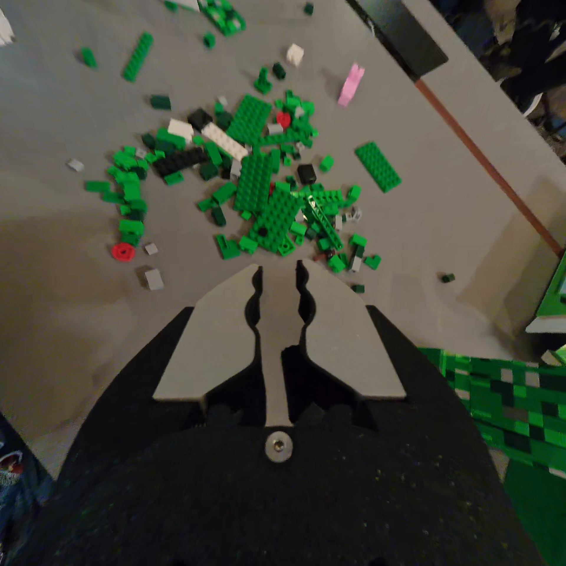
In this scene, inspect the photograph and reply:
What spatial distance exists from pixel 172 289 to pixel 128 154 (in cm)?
13.5

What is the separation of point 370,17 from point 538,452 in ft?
1.832

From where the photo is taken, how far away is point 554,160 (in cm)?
40.7

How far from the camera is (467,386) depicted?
0.676 ft

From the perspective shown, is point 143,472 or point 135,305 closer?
point 143,472

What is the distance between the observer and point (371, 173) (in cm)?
29.4

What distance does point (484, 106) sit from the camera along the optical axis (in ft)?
1.277

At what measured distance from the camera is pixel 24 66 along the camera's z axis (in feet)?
0.709

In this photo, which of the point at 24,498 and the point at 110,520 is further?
the point at 24,498

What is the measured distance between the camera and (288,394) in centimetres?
21.2

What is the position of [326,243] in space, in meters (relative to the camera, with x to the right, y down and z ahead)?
(0.045, -0.042, 0.249)

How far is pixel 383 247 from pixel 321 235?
0.081 metres

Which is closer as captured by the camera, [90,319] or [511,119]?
[90,319]

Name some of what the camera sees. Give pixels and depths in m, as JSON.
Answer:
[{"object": "green box", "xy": [505, 407], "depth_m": 0.178}]

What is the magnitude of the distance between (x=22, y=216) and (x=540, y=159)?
68.9 centimetres

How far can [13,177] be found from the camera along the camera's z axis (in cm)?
19.5

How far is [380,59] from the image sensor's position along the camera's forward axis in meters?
0.348

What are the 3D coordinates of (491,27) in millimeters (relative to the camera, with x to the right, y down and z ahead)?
(1185, -1450, 1349)
